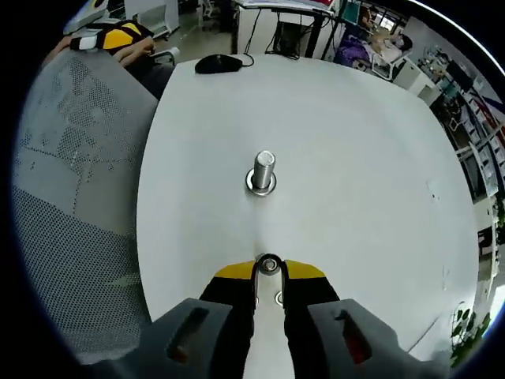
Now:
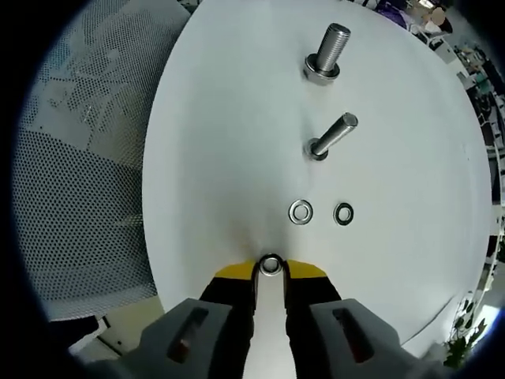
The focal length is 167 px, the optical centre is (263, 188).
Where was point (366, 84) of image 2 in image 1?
[307, 179]
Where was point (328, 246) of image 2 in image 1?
[273, 318]
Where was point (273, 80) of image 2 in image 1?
[223, 199]
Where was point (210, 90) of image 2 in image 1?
[177, 210]
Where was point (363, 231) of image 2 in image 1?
hidden
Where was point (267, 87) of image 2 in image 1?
[218, 207]
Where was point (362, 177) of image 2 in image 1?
hidden
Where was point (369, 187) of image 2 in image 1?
hidden
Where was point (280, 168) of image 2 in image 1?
hidden
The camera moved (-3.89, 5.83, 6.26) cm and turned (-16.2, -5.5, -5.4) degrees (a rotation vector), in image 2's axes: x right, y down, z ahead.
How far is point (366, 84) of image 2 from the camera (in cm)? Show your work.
In image 1: (307, 179)
Lens distortion: too large to triangulate
Estimated depth ≈ 14.4 cm
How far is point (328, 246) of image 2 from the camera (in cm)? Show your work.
In image 1: (273, 318)
Lens distortion: too large to triangulate
Estimated depth ≈ 12.7 cm
